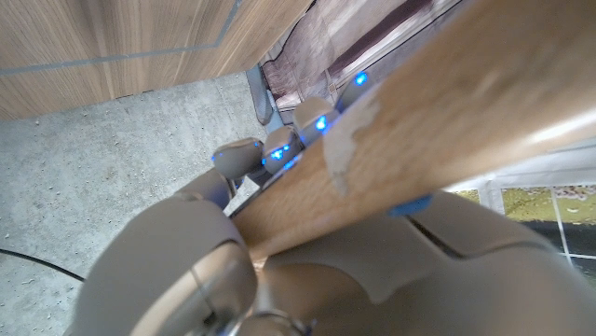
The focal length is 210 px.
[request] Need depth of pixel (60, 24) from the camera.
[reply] 327 mm
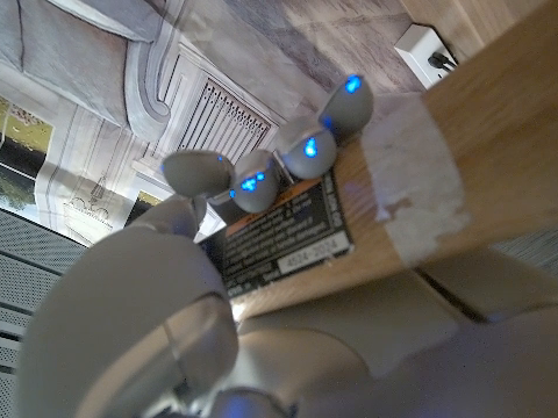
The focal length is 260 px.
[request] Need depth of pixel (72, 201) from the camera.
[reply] 590 mm
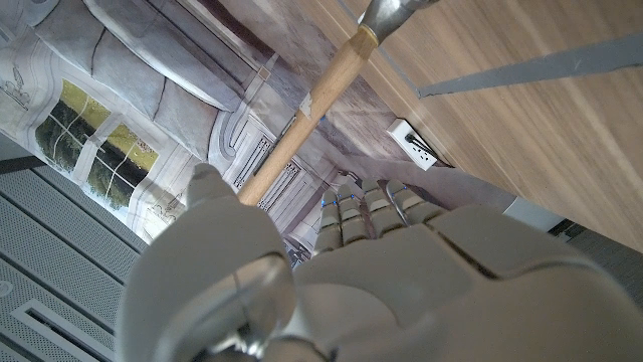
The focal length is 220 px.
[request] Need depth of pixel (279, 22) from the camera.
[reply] 591 mm
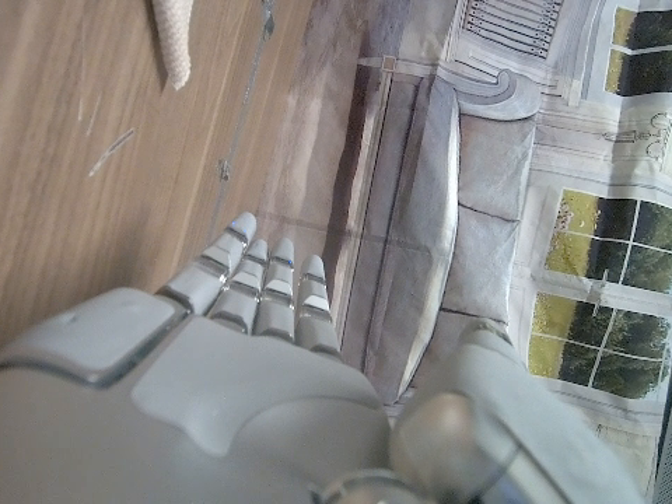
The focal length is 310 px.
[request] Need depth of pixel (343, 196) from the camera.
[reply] 619 mm
